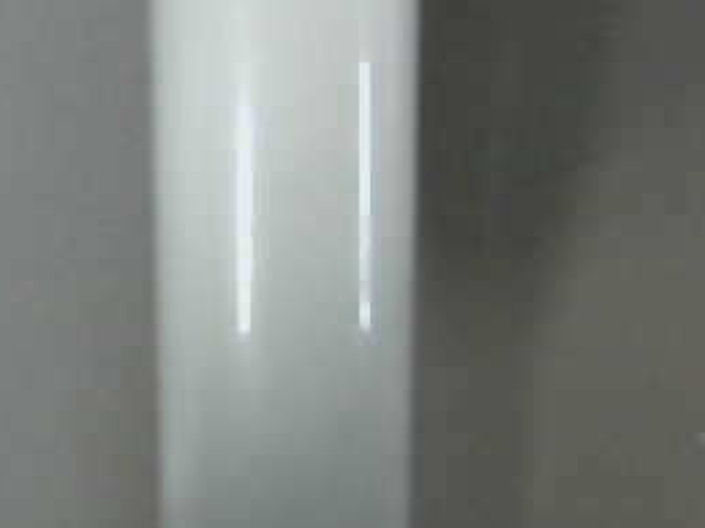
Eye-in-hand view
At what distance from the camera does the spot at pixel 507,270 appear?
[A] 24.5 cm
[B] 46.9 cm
[A] 24.5 cm
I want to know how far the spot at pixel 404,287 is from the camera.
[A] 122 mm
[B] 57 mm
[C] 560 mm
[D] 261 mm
[A] 122 mm
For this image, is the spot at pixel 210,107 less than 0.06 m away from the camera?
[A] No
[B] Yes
[A] No
